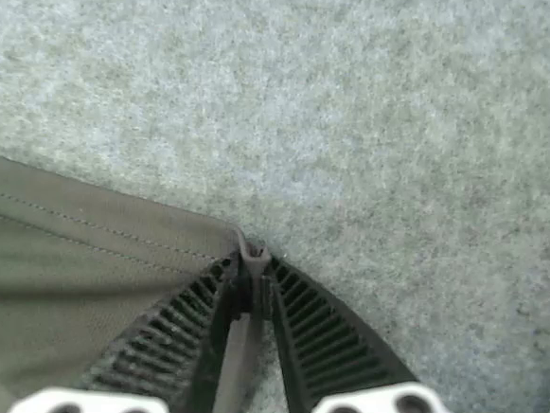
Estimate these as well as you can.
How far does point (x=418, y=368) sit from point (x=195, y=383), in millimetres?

77 millimetres

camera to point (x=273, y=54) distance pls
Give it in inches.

5.2 inches

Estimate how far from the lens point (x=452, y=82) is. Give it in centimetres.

12.6 centimetres

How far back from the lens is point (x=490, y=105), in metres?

0.125 metres

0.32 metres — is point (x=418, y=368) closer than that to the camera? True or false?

true

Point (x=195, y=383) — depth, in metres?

0.085 metres

